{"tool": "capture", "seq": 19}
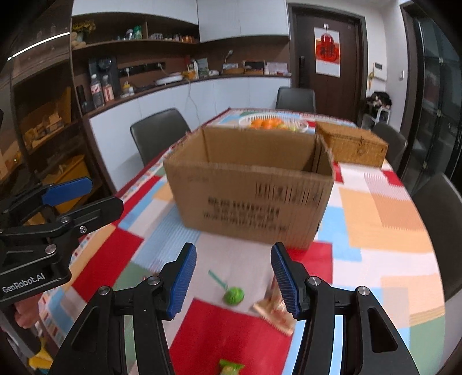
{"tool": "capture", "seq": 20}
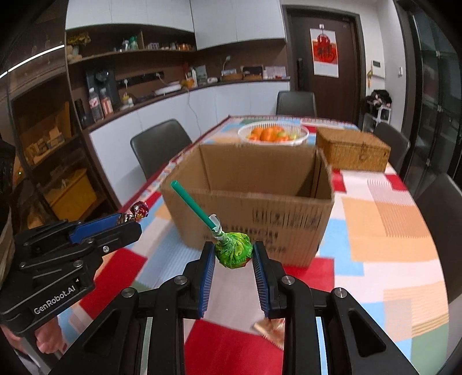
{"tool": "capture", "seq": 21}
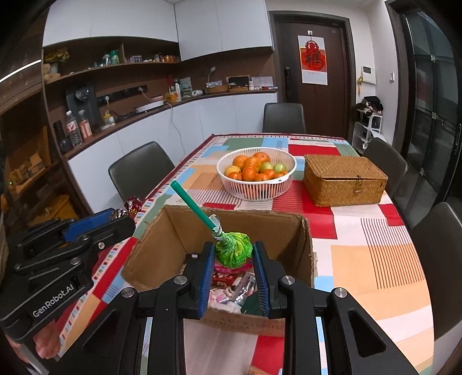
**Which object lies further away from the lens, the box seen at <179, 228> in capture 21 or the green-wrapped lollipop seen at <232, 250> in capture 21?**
box

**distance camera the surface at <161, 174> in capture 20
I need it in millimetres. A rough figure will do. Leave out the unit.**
580

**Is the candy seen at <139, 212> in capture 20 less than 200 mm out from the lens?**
yes

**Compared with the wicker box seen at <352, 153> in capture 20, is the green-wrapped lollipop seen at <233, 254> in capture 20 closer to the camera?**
yes

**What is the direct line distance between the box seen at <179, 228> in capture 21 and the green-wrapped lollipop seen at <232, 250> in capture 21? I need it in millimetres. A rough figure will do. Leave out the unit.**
236

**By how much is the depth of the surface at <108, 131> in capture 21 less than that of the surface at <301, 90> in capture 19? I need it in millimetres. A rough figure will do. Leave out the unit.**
535

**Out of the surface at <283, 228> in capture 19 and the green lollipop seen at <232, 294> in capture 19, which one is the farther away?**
surface at <283, 228> in capture 19

